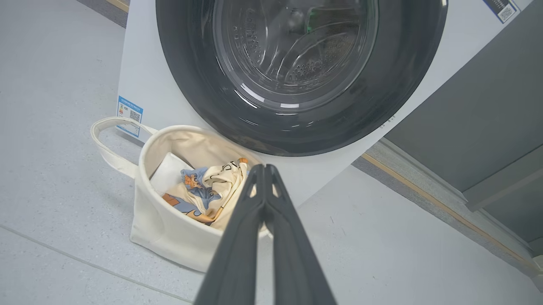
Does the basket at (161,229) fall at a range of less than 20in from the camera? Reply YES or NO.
YES.

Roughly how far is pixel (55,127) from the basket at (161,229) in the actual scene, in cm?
45.3cm.

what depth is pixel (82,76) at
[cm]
69.8cm.

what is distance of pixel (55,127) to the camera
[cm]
53.2cm.

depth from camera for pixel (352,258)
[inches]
30.5in.

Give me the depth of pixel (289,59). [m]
0.445m.

